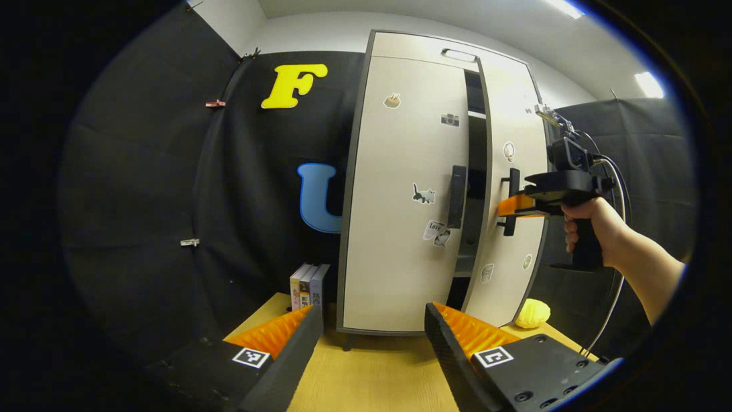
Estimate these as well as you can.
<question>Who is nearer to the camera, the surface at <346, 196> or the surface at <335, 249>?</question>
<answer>the surface at <346, 196></answer>
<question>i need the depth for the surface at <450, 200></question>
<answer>41.4 cm</answer>
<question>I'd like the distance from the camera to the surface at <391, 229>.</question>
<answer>45.6 cm</answer>
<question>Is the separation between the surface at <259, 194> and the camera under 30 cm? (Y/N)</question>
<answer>N</answer>
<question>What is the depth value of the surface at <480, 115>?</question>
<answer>43.2 cm</answer>
